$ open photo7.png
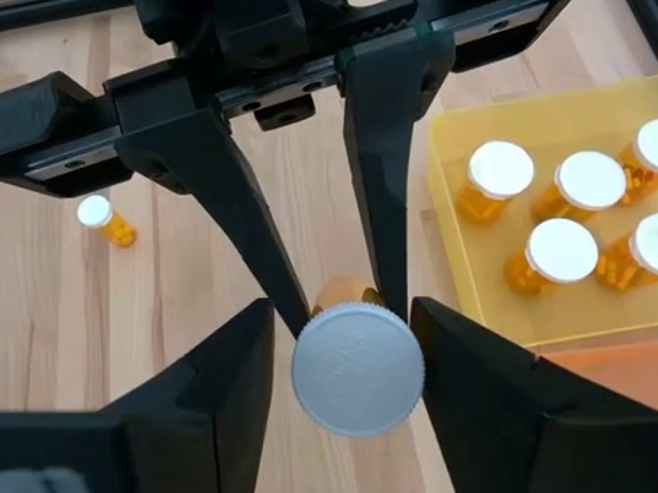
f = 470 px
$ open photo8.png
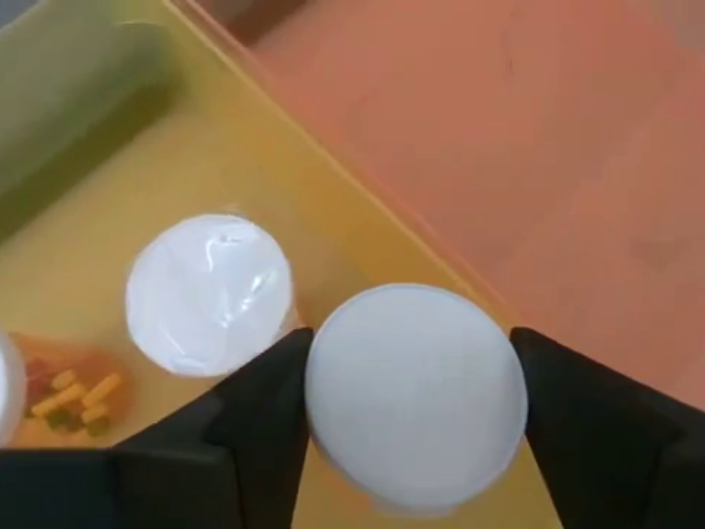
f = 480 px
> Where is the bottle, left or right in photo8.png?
left
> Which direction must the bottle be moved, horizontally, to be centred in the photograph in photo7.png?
left
